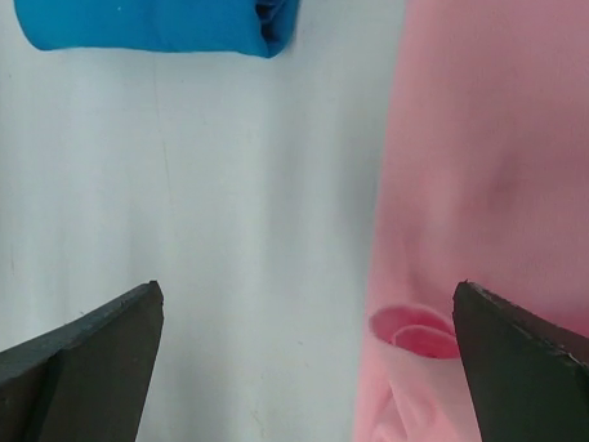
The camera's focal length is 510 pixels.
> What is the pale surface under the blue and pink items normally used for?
It looks like a tabletop or similar flat surface, which is normally used for putting things on.
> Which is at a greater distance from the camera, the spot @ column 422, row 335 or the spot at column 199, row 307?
The spot at column 199, row 307
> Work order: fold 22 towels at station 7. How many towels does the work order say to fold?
The work order says to fold 22 towels.
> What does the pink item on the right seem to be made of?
Soft fabric
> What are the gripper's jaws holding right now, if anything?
Nothing clearly held
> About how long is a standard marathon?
A standard marathon is about 42.2 kilometres, or 26.2 miles, long.
